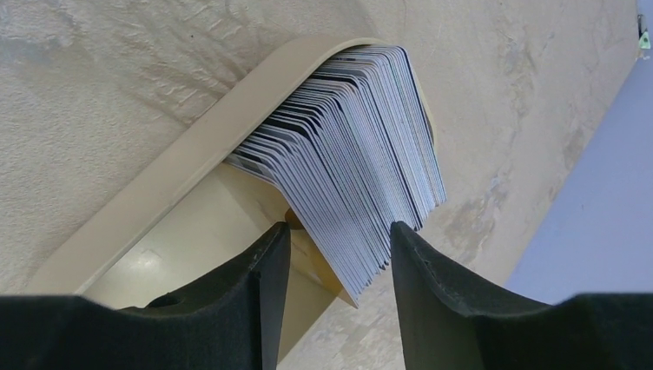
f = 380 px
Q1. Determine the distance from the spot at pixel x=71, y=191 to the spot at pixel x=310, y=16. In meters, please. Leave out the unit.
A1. 0.122

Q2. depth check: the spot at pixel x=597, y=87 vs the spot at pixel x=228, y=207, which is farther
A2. spot at pixel x=597, y=87

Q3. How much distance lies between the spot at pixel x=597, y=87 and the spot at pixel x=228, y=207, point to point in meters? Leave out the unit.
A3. 0.424

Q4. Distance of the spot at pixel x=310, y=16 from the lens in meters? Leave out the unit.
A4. 0.174

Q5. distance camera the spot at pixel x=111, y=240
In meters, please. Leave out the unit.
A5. 0.125

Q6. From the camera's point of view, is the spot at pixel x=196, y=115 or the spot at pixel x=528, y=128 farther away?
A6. spot at pixel x=528, y=128

